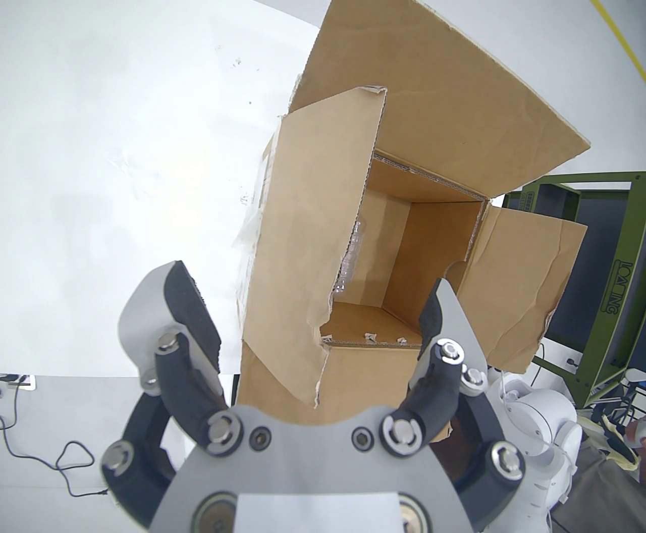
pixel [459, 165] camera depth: 0.277 m.
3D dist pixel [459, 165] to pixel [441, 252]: 0.161 m.
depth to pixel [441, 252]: 0.400 m.
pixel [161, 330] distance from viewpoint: 0.082 m.
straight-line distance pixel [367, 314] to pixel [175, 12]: 0.535 m.
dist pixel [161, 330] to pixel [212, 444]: 0.044 m.
